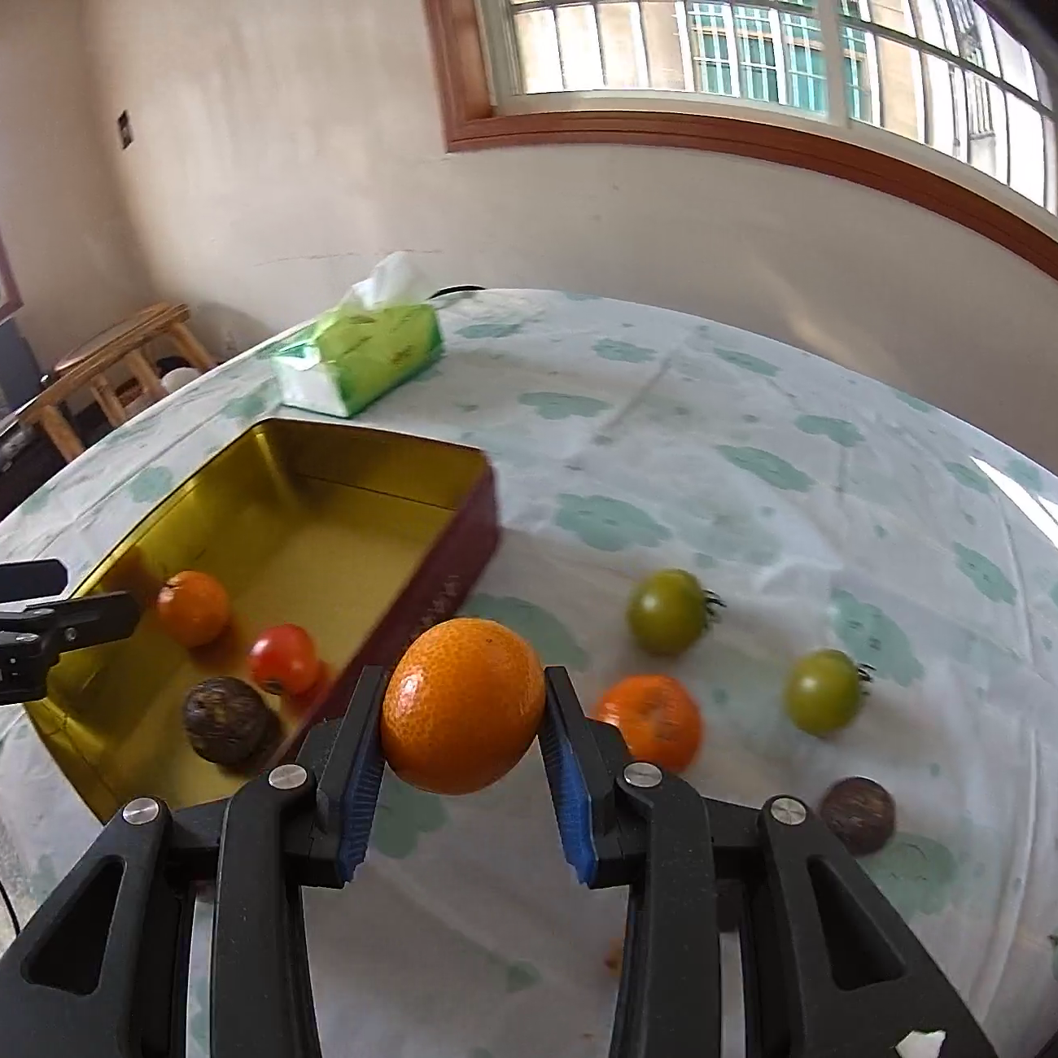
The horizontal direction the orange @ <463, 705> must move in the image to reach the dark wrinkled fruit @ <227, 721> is left.
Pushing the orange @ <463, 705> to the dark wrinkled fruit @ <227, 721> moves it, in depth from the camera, farther
